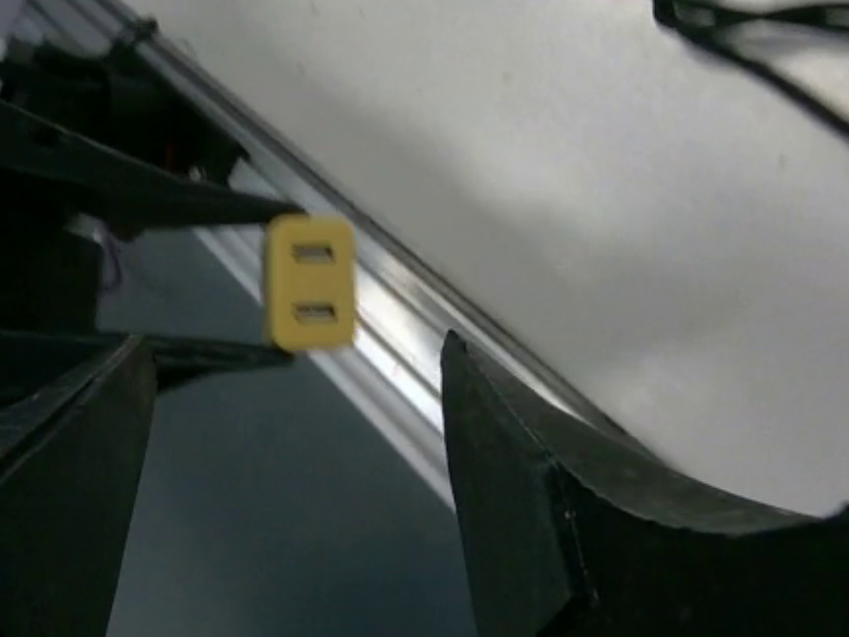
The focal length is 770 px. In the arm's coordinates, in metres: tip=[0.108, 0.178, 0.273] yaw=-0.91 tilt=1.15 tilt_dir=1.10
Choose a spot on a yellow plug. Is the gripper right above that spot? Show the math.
Yellow plug: pixel (309, 250)
Where the gripper would land: (724, 335)
Gap right in the picture ≈ -0.056 m
Gap up in the picture ≈ 0.027 m
Picture right, in the arm's axes = (cos(yaw), sin(yaw)) = (cos(-0.91), sin(-0.91)) = (0.614, -0.790)
Picture up, in the arm's axes = (-sin(yaw), cos(yaw)) = (0.790, 0.614)
Move = gap right * picture right + gap up * picture up = -0.056 * (0.614, -0.790) + 0.027 * (0.790, 0.614) = (-0.013, 0.061) m
New position = tip + move = (0.108, 0.178) + (-0.013, 0.061) = (0.095, 0.239) m
Length of the move = sqrt((-0.013)^2 + 0.061^2) = 0.062 m
Lined up (within 0.02 m)? 0.062 >= 0.02, so no
